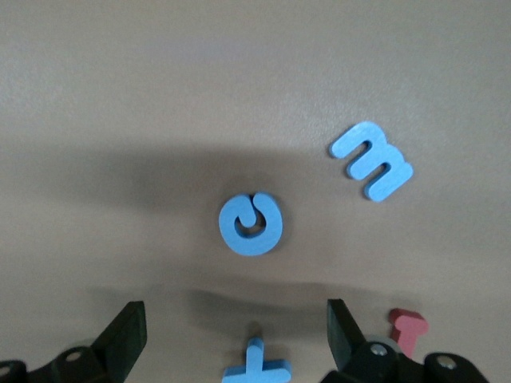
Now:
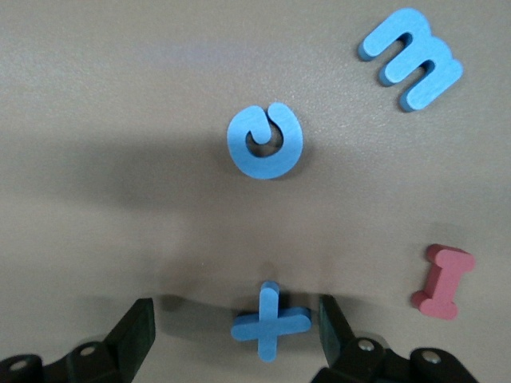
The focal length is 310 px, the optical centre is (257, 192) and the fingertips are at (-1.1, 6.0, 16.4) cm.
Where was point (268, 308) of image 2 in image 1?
[253, 362]
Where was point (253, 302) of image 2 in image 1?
[241, 354]
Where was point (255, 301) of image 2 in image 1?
[242, 354]
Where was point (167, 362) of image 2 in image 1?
out of view
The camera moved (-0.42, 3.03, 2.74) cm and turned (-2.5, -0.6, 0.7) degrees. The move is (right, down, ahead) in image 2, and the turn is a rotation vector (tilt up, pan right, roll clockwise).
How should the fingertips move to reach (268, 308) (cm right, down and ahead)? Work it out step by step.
In image 1: (253, 362)
Lens distortion: small
With the camera's turn undone = (253, 362) rotated by (2.5, 0.6, -0.7) degrees = (258, 345)
Disparity in y = 345 - 308 = 37 px
Pixels from centre = 345 - 192 = 153 px
Depth = (focal length * move down - pixels from centre * move ahead) / disparity = (310 * 3.03 - 153 * 2.74) / 37 = (939.3 - 419.22) / 37 = 520.08 / 37 = 14.1 cm
Right of the camera = (x - centre x) * depth / focal length = (268 - 257) * 14.1 / 310 = 0.5 cm
Down from the camera = (y - centre y) * depth / focal length = (308 - 192) * 14.1 / 310 = 5.3 cm
Offset = (right, down, depth) - fingertips = (0.5, 5.3, 14.1) - (-1.1, 6.0, 16.4) = (1.6, -0.7, -2.3) cm
Would the fingertips close on that exact spot? yes
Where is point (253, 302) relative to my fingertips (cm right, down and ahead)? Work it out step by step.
In image 1: (241, 354)
Lens distortion: small
With the camera's turn undone = (241, 354) rotated by (2.5, 0.6, -0.7) degrees = (246, 337)
Disparity in y = 337 - 302 = 35 px
Pixels from centre = 337 - 192 = 145 px
Depth = (focal length * move down - pixels from centre * move ahead) / disparity = (310 * 3.03 - 145 * 2.74) / 35 = (939.3 - 397.3) / 35 = 542 / 35 = 15.5 cm
Right of the camera = (x - centre x) * depth / focal length = (253 - 257) * 15.5 / 310 = -0.2 cm
Down from the camera = (y - centre y) * depth / focal length = (302 - 192) * 15.5 / 310 = 5.5 cm
Offset = (right, down, depth) - fingertips = (-0.2, 5.5, 15.5) - (-1.1, 6.0, 16.4) = (0.9, -0.5, -0.9) cm
Would the fingertips close on that exact spot? yes
